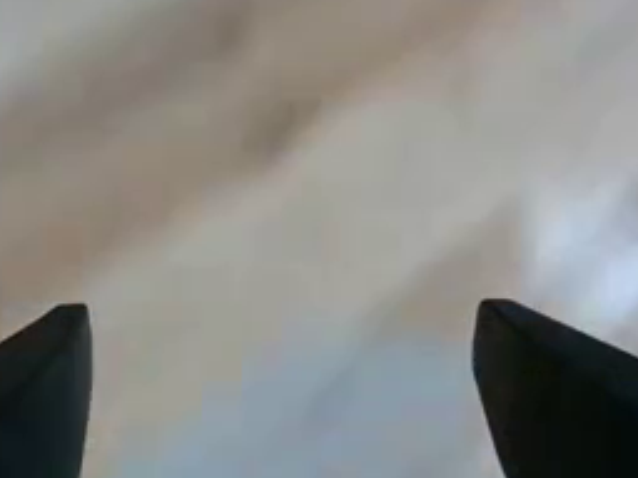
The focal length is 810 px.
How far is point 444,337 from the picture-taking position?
417 millimetres

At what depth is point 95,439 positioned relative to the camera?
0.965 ft

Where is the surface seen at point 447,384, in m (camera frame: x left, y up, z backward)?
(-0.062, -0.073, -0.422)

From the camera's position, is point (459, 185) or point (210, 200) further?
point (459, 185)

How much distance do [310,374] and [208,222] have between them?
8.8 centimetres

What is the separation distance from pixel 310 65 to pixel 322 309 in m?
0.11

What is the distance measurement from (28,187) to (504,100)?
26.0 centimetres

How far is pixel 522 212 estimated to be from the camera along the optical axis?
449 mm

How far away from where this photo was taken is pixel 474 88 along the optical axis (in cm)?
41.4

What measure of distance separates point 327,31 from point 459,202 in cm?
11.8

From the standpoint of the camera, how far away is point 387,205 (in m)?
0.38

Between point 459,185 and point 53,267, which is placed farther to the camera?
point 459,185

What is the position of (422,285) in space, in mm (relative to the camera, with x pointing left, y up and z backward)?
(-48, -22, -403)

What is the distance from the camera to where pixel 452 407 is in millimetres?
425

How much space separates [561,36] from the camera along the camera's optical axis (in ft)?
1.50

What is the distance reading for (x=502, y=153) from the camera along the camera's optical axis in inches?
17.06

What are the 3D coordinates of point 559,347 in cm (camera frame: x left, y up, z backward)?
(-2.6, -1.2, -9.3)

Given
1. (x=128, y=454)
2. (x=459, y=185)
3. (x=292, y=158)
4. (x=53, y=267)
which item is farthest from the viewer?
(x=459, y=185)

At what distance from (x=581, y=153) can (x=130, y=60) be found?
0.950 ft

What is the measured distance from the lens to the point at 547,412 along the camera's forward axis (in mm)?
92

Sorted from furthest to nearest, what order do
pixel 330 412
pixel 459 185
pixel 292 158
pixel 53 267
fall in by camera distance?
pixel 459 185 → pixel 330 412 → pixel 292 158 → pixel 53 267

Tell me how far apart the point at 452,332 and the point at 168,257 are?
17.1 centimetres
